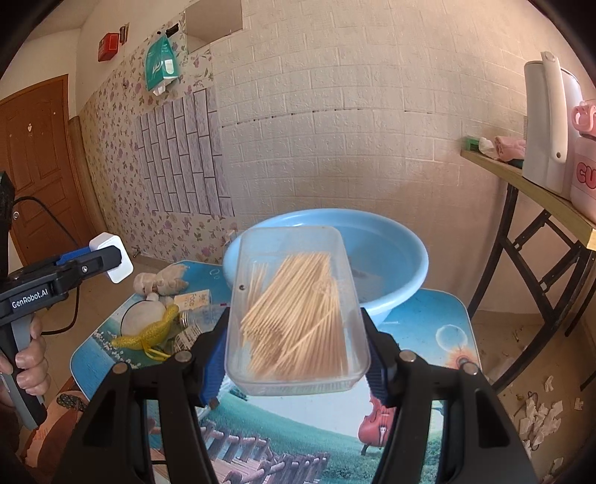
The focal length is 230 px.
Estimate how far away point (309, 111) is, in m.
0.653
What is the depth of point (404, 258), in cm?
28.2
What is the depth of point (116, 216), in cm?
144.6
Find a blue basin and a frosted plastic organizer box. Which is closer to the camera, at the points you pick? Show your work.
Blue basin: pixel (387, 257), depth ≈ 32.1 cm
Frosted plastic organizer box: pixel (321, 337), depth ≈ 9.8 cm
Compare the depths: 9.8 < 32.1
Answer: frosted plastic organizer box
